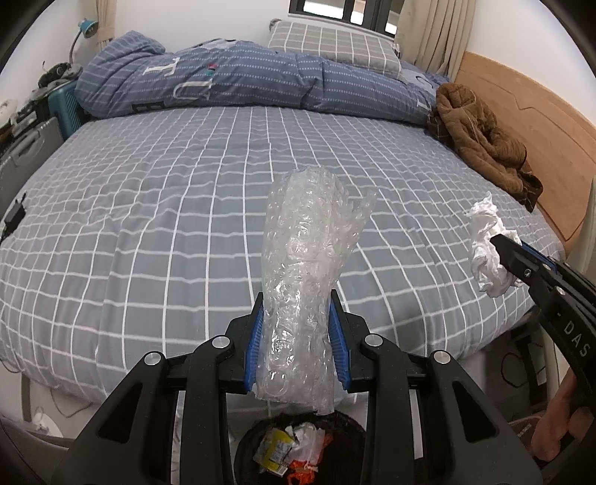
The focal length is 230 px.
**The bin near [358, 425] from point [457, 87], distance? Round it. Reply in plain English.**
Straight line: 125 cm.

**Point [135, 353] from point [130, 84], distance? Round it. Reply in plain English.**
Straight line: 95 cm.

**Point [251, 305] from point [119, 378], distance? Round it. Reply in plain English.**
Straight line: 17 cm.

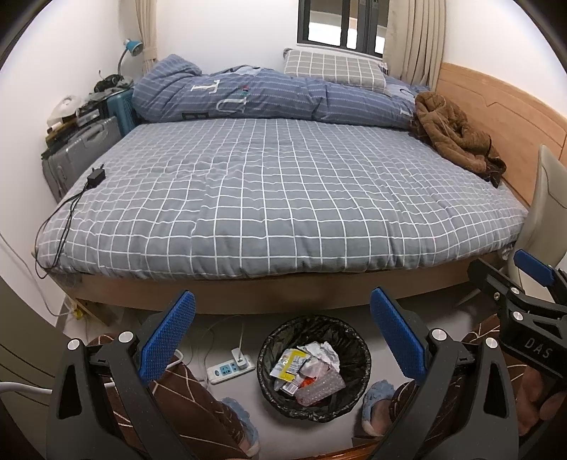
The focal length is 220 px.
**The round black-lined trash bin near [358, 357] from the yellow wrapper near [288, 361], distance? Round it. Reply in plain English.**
Straight line: 21 cm.

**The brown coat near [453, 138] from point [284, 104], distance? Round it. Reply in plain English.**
Straight line: 88 cm.

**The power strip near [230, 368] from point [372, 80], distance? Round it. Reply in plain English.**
Straight line: 152 cm.

